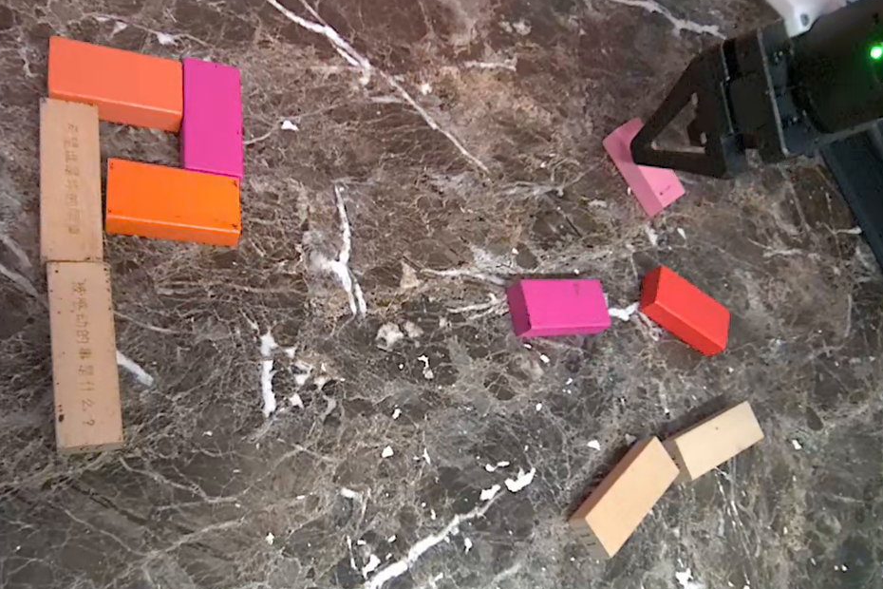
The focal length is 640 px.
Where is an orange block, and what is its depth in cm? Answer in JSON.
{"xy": [123, 82], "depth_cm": 30.5}
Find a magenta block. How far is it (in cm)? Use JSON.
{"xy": [554, 308], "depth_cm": 37.0}
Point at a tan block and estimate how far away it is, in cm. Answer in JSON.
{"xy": [636, 482], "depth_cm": 35.9}
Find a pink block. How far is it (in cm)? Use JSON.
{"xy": [212, 82], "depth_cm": 32.4}
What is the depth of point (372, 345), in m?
0.334
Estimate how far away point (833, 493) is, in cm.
44.1
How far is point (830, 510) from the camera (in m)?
0.436
